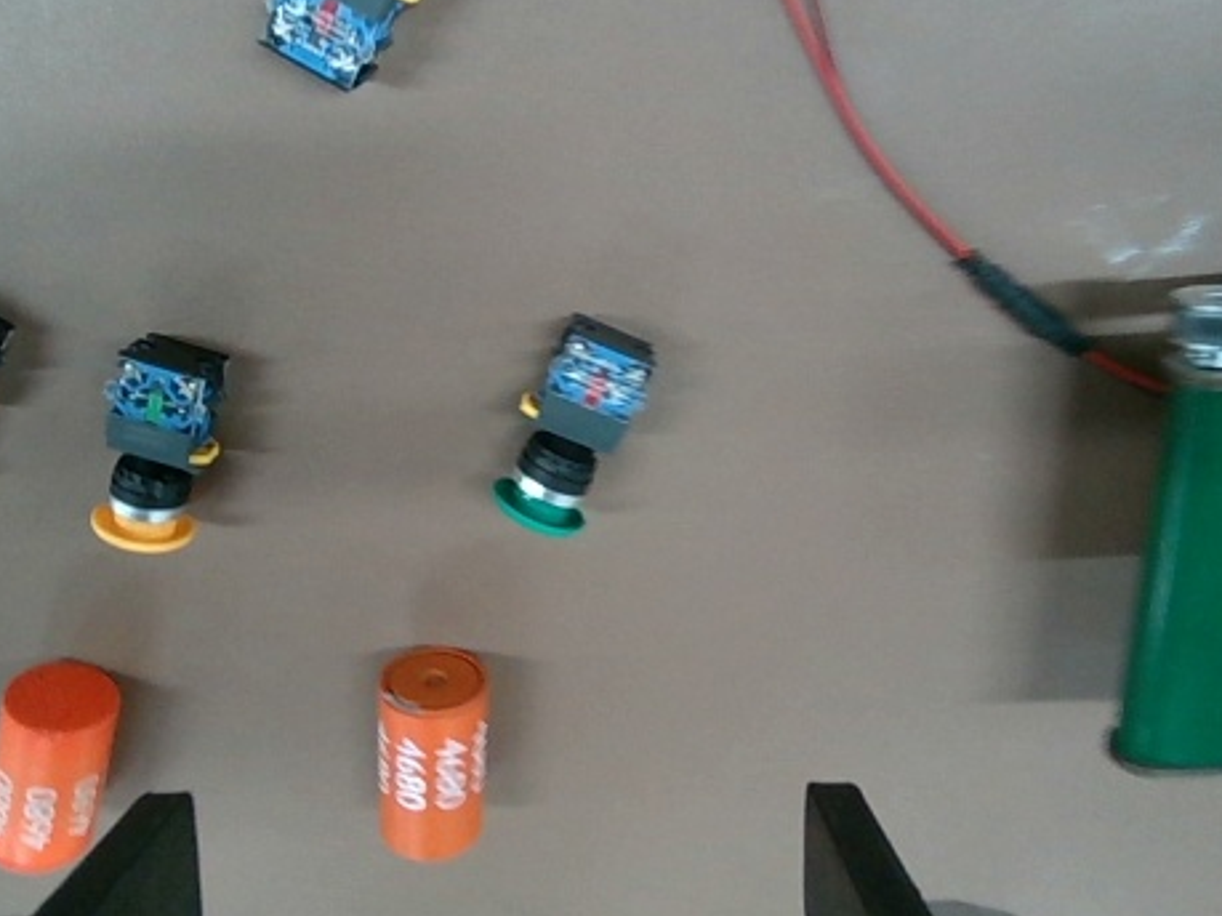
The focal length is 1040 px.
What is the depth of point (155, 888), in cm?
13.6
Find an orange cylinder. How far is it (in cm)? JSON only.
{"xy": [59, 714], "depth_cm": 43.2}
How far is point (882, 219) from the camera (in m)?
0.373
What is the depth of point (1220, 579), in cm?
34.8
